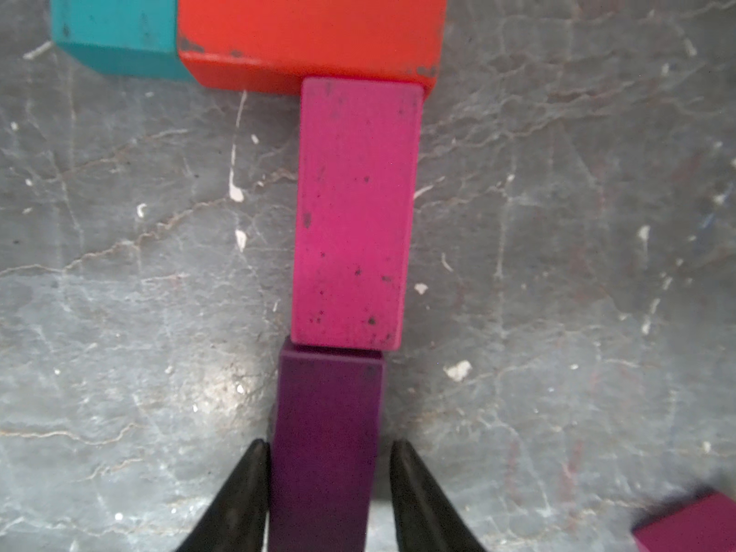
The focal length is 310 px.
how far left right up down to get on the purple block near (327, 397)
0.3 centimetres to the left; 2.6 centimetres up
